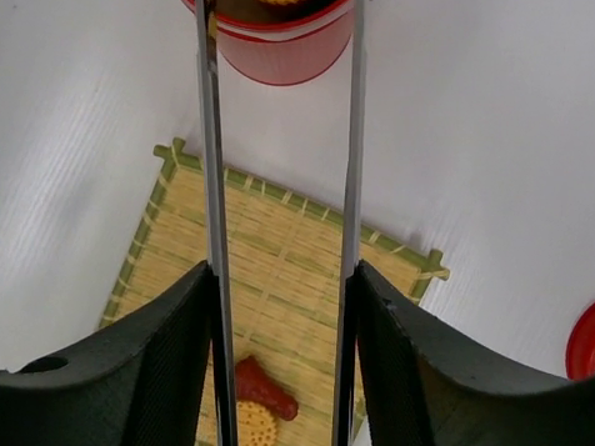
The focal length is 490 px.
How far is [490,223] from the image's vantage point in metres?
0.365

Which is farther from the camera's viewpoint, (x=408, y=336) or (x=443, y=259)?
(x=443, y=259)

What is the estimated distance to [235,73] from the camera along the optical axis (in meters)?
0.355

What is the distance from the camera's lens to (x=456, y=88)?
1.164ft

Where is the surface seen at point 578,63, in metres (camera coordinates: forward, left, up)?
(0.352, -0.206, 0.117)

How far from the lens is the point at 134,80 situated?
357 mm

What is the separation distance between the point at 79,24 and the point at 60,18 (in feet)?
0.049

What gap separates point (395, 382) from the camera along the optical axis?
3.75 inches

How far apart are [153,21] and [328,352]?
10.96 inches

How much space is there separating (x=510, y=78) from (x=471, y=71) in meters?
0.029

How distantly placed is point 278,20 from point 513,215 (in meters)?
0.242

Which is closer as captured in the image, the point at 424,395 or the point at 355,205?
the point at 424,395

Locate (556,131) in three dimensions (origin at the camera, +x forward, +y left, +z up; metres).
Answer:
(0.357, -0.191, 0.067)

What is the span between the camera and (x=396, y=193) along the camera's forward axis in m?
0.364

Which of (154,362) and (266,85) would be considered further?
(266,85)

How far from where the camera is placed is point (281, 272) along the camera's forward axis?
1.204ft

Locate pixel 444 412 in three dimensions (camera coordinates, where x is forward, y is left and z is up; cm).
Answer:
(6.7, -2.0, -2.5)

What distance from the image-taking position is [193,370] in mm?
116

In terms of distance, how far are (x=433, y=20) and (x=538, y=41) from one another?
78 mm

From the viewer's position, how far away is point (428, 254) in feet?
1.208

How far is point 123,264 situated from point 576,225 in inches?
13.47
